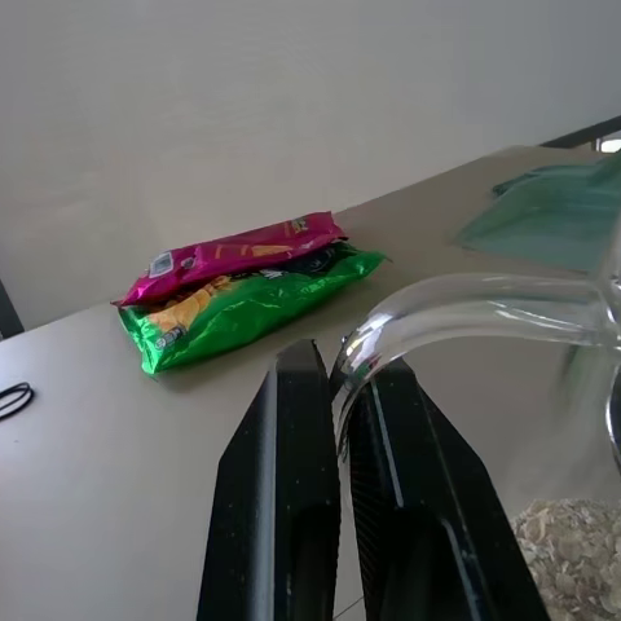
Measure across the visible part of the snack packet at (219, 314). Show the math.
True size ~ 19.9 cm
Opposite edges: (134, 341), (376, 265)
Size in pixels = sqrt((376 - 134)**2 + (341 - 265)**2) = 254 px
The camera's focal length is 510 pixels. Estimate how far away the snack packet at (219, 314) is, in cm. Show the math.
Depth = focal length * true size / size in pixels = 510 * 19.9 / 254 = 40.0 cm
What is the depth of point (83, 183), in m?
0.595
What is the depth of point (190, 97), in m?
0.617
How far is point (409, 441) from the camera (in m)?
0.066
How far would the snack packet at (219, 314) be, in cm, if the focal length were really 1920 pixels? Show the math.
Depth = focal length * true size / size in pixels = 1920 * 19.9 / 254 = 150.4 cm
